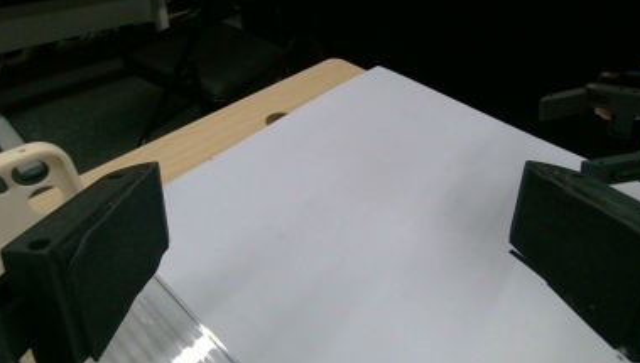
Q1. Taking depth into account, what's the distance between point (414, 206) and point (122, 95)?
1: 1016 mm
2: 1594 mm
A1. 2

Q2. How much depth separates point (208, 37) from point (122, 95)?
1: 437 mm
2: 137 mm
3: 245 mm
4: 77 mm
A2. 1

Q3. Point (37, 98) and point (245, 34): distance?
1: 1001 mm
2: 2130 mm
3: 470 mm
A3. 1

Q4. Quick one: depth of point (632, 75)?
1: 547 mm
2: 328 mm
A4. 2

